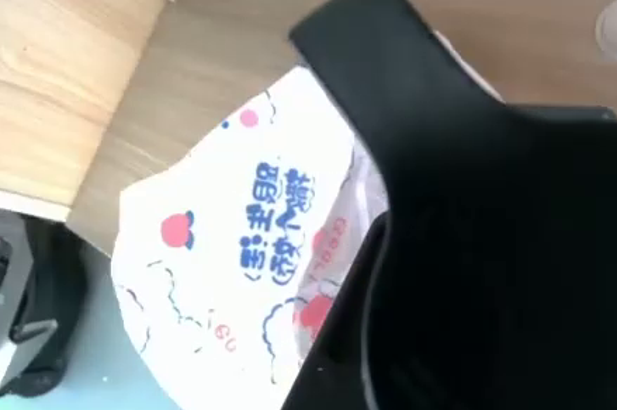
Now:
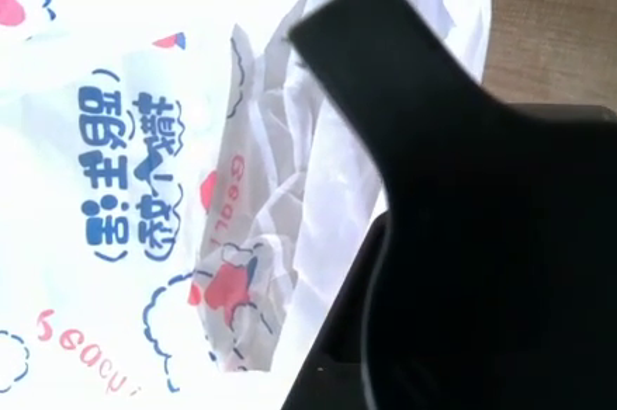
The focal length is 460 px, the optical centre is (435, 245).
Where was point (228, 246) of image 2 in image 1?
[325, 281]
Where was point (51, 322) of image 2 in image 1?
[212, 317]
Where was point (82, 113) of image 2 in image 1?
[256, 178]
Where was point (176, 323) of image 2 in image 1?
[284, 332]
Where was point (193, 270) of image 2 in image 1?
[295, 296]
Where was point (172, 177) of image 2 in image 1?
[299, 227]
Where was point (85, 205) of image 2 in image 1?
[242, 239]
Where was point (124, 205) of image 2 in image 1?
[265, 243]
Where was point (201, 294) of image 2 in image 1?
[297, 315]
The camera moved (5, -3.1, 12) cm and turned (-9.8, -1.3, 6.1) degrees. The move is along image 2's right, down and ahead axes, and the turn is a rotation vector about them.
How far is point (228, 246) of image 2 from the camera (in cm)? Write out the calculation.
Same point in image 1: (325, 281)
Lens distortion: small
Corrected for the turn = (325, 281) rotated by (9.8, 1.3, -6.1) degrees = (336, 213)
Disparity in x = 336 − 228 = 108 px
Pixels from centre = 336 − 435 = -99 px
Depth = (focal length × move right − pixels from centre × move ahead) ÷ disparity = (460 × 5 − (-99) × 12) ÷ 108 = (2300 − (-1188)) ÷ 108 = 3488 ÷ 108 = 32.3 cm
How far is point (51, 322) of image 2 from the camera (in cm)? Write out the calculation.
Same point in image 1: (212, 317)
Lens distortion: small
Corrected for the turn = (212, 317) rotated by (9.8, 1.3, -6.1) degrees = (233, 260)
Disparity in x = 233 − 51 = 182 px
Pixels from centre = 233 − 435 = -202 px
Depth = (focal length × move right − pixels from centre × move ahead) ÷ disparity = (460 × 5 − (-202) × 12) ÷ 182 = (2300 − (-2424)) ÷ 182 = 4724 ÷ 182 = 26.0 cm
